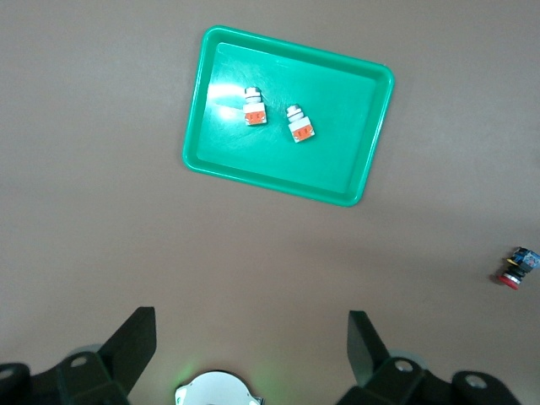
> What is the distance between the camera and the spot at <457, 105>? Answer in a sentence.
The range from the camera to the spot at <457, 105> is 59cm.
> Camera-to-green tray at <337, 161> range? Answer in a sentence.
Judging by eye, the green tray at <337, 161> is 61cm from the camera.
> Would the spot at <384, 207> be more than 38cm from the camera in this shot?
yes
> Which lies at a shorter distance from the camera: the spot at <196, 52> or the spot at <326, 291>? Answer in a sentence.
For the spot at <196, 52> versus the spot at <326, 291>, closer to the camera is the spot at <196, 52>.
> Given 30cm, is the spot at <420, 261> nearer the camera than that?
no
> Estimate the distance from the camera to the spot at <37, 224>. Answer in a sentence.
From the viewpoint of this photo, the spot at <37, 224> is 65cm away.
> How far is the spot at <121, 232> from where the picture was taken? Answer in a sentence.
The estimated depth of the spot at <121, 232> from the camera is 65cm.
